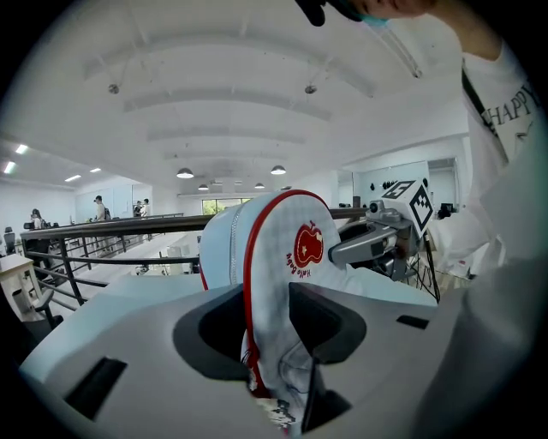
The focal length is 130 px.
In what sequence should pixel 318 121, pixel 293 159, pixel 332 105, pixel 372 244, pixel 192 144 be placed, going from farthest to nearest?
pixel 293 159, pixel 192 144, pixel 318 121, pixel 332 105, pixel 372 244

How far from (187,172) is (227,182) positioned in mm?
3534

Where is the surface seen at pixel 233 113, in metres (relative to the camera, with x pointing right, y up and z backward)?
(-1.108, 3.053, -3.005)

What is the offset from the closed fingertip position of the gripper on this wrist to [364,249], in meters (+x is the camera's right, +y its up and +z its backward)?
(0.120, 0.012, -0.045)

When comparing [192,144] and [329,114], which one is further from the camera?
[192,144]

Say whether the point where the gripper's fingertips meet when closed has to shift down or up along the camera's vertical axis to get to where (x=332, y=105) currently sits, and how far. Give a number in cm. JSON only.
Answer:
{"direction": "up", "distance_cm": 319.6}

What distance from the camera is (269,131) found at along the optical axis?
13.249ft

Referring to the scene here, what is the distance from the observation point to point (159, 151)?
3840mm

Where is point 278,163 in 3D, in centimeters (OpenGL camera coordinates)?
(35.5, 307.3, -663.9)

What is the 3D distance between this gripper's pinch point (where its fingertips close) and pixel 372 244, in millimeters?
138

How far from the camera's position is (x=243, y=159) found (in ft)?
19.73

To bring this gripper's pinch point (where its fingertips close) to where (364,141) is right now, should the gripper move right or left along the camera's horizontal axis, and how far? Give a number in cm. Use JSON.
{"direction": "right", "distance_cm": 243.6}

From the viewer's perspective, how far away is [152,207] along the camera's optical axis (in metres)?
4.36

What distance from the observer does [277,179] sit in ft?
25.54

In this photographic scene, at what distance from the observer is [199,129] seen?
11.212 ft

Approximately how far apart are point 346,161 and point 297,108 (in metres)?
2.11

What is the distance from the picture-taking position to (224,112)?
2.92m

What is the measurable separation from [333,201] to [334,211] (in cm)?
388.7

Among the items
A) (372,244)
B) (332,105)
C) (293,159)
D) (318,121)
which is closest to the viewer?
(372,244)

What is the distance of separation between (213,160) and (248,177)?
7.234 ft

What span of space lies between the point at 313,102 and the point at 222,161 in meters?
4.82

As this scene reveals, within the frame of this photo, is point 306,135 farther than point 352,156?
Yes

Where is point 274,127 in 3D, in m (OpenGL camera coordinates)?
(0.078, 3.136, -3.817)

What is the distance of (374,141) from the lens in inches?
95.17

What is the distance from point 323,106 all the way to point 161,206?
24.294 feet

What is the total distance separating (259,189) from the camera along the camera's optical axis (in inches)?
302.79

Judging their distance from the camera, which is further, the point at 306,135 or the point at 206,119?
the point at 306,135
